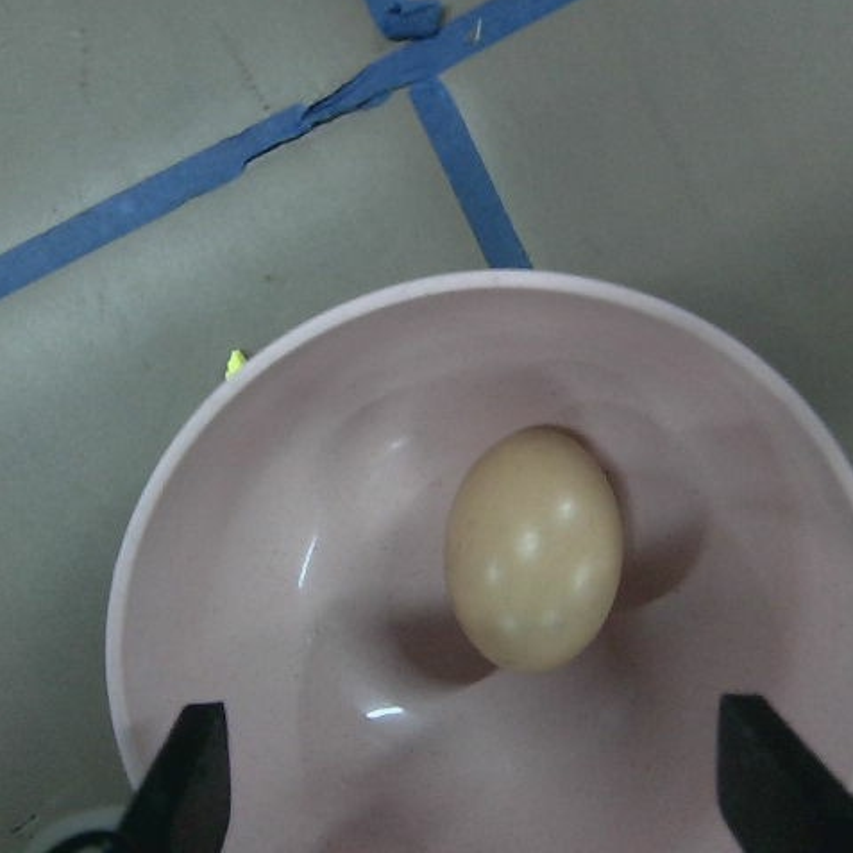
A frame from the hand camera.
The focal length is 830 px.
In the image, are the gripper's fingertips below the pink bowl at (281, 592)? Yes.
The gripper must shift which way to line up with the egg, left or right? Going by the photo, right.
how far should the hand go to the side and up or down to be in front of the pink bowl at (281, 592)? About 43 millimeters left and 10 millimeters up.
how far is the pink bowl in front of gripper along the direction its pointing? Something like 51 millimeters.
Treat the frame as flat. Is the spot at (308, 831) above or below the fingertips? In the frame, the spot at (308, 831) is below the fingertips.
